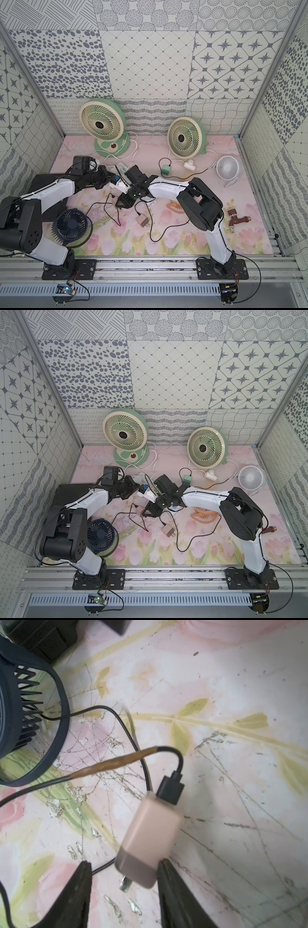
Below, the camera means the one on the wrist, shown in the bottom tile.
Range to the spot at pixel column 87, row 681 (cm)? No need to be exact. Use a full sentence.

Relative to the camera, the spot at pixel column 87, row 681 sits at a depth of 20 centimetres.

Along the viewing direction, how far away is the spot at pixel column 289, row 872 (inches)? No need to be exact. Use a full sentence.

The distance between the lens and the spot at pixel column 289, row 872 is 5 inches.

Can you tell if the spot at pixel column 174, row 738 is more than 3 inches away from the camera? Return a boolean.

true

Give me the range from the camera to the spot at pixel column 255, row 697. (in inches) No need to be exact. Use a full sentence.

The range from the camera to the spot at pixel column 255, row 697 is 6 inches.

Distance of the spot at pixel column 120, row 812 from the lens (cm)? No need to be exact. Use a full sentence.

The distance between the lens and the spot at pixel column 120, row 812 is 15 centimetres.

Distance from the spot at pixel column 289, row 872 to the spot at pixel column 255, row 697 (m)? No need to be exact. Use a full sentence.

The real-world distance between the spot at pixel column 255, row 697 and the spot at pixel column 289, row 872 is approximately 0.12 metres.

